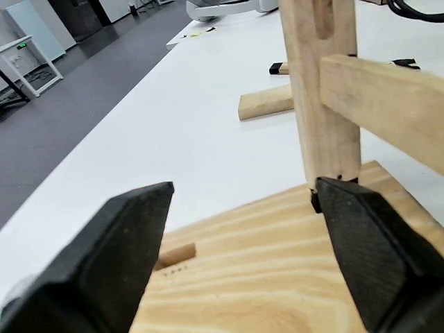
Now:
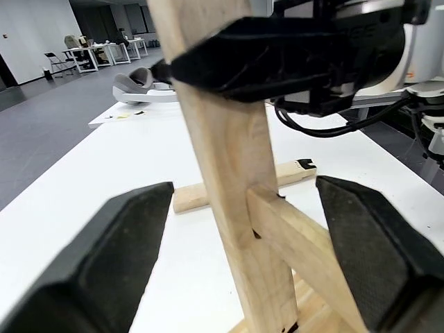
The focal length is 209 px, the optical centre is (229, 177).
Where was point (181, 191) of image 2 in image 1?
[246, 98]
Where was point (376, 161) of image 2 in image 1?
out of view
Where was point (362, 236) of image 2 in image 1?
on the gripper
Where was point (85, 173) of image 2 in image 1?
[163, 87]
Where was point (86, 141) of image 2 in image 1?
[163, 60]
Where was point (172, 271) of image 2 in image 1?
[232, 167]
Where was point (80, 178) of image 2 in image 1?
[158, 92]
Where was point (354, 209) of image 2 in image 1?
on the gripper
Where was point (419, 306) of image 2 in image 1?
on the gripper
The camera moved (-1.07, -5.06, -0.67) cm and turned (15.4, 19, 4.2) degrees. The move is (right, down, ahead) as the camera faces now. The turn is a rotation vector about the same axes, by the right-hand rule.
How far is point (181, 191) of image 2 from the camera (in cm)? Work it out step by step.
Same point in image 1: (246, 98)
Lens distortion: small
Corrected for the turn = (246, 98) rotated by (-15.4, -19, -4.2) degrees = (173, 158)
Parallax in y = 158 - 191 = -33 px
Pixels from centre = 158 - 177 = -19 px
Depth = (focal length * move down - pixels from centre * move ahead) / parallax = (209 * (-5.06) - (-19) * (-0.67)) / (-33) = (-1057.54 - 12.73) / (-33) = -1070.27 / (-33) = 32.4 cm
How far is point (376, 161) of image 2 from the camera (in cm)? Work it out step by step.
Same point in image 1: out of view, so can't triangulate
Depth by eye: about 39.3 cm
